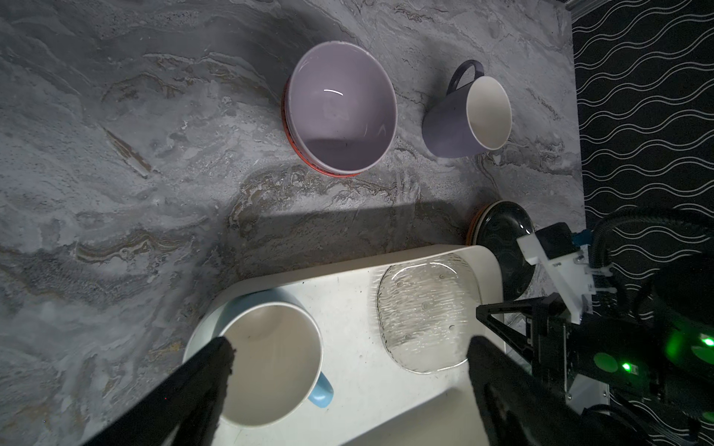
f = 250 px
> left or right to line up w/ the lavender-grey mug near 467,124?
Going by the photo, right.
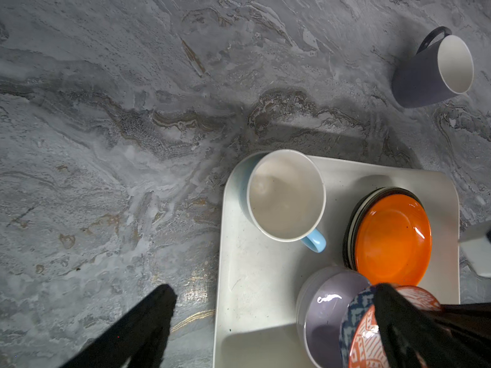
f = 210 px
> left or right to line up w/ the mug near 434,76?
Going by the photo, right.
